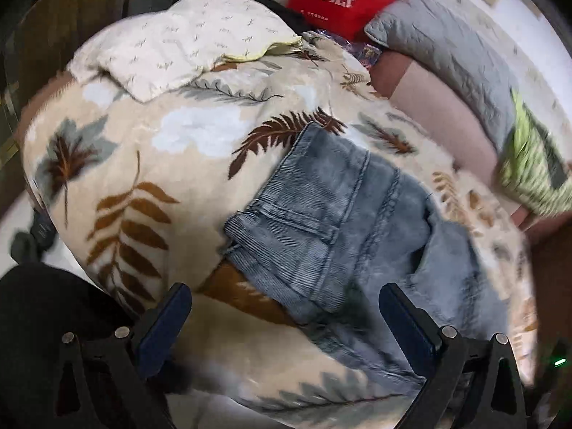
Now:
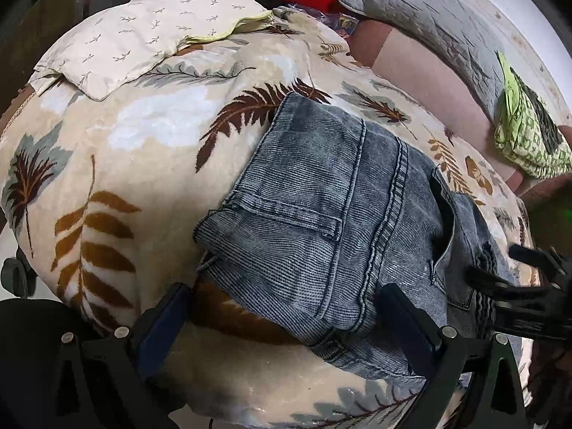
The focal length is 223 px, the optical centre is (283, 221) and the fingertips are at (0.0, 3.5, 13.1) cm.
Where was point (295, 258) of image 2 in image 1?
[297, 251]
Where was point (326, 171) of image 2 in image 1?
[331, 191]
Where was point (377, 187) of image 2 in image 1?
[369, 208]
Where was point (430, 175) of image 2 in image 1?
[421, 204]
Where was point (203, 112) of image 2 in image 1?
[236, 130]
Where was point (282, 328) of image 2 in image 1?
[282, 306]
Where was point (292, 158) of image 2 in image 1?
[304, 178]
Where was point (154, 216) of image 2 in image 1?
[189, 208]
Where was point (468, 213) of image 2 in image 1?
[459, 241]
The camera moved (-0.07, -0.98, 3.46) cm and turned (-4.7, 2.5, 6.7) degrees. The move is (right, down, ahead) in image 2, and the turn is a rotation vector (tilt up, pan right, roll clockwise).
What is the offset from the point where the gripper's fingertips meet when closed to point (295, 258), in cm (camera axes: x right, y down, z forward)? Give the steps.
Same point in image 1: (297, 251)
Lens distortion: small
Without the rotation = (297, 251) rotated by (4.7, -2.5, -6.7) degrees = (290, 231)
Disparity in y = 231 - 258 = -27 px
Pixels from centre = 231 - 221 = 10 px
Depth = (focal length * move down - pixels from centre * move ahead) / disparity = (223 * (-0.98) - 10 * 3.46) / (-27) = (-218.54 - 34.6) / (-27) = -253.14 / (-27) = 9.4 cm
Right of the camera = (x - centre x) * depth / focal length = (295 - 283) * 9.4 / 223 = 0.5 cm
Down from the camera = (y - centre y) * depth / focal length = (258 - 221) * 9.4 / 223 = 1.6 cm
Offset = (right, down, depth) - fingertips = (0.5, 1.6, 9.4) - (0.0, 3.5, 13.1) = (0.5, -1.9, -3.7) cm
Between the fingers? no
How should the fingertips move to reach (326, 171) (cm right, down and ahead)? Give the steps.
Same point in image 1: (331, 191)
Lens distortion: small
Without the rotation = (331, 191) rotated by (4.7, -2.5, -6.7) degrees = (317, 168)
Disparity in x = 317 - 326 = -9 px, too small to triangulate
Depth by eye: about 12.9 cm
Right of the camera: about 2.6 cm
Down from the camera: about -3.0 cm
Offset = (right, down, depth) - fingertips = (2.6, -3.0, 12.9) - (0.0, 3.5, 13.1) = (2.6, -6.5, -0.2) cm
Between the fingers? no
